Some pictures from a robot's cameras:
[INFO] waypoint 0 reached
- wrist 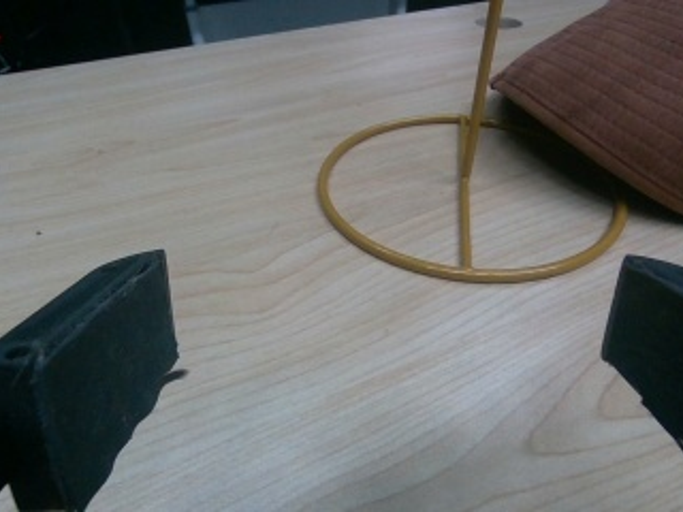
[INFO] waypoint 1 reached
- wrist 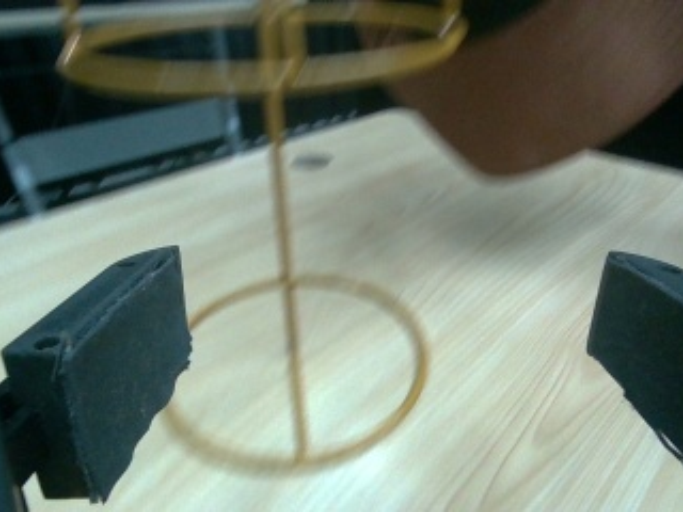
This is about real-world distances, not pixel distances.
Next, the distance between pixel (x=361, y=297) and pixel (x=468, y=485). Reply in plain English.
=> About 6.0 inches, straight-line.
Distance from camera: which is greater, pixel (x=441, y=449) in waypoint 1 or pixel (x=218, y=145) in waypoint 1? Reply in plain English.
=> The farther one is pixel (x=218, y=145) in waypoint 1.
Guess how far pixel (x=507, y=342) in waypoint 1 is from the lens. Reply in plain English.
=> Close to 11.5 inches.
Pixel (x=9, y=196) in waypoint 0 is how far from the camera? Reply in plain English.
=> It's roughly 10.4 inches from the lens.
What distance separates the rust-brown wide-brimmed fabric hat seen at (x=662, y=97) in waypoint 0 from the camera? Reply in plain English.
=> It's 8.7 inches away.
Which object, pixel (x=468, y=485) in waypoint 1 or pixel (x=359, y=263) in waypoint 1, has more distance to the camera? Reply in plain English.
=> It would be pixel (x=359, y=263) in waypoint 1.
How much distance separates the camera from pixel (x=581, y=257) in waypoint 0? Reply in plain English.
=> That's 8.0 inches.
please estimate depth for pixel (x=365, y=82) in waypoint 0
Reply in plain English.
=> Roughly 15.0 inches.
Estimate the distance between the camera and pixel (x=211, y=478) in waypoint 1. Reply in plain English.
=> About 8.6 inches from the camera.
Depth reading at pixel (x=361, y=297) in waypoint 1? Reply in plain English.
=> Roughly 13.3 inches from the viewpoint.
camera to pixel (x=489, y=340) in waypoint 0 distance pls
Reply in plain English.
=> About 6.8 inches.
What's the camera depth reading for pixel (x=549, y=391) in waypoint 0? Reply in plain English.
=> 6.1 inches, roughly.
